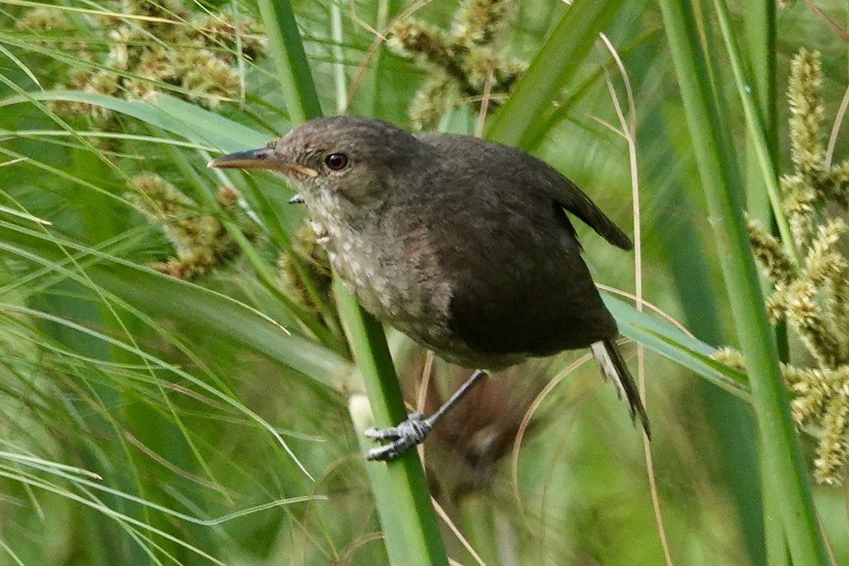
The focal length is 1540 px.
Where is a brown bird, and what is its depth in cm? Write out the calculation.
Position in the image: (450, 249)
Edges: (284, 136), (647, 418)
Apparent size = sqrt((647 - 284)**2 + (418 - 136)**2) = 460 px
Real size ~ 10.5 cm
Depth = focal length * real size / apparent size = 1540 * 10.5 / 460 = 35.2 cm
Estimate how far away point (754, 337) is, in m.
0.266
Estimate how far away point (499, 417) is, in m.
0.440
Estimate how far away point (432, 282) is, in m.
0.346
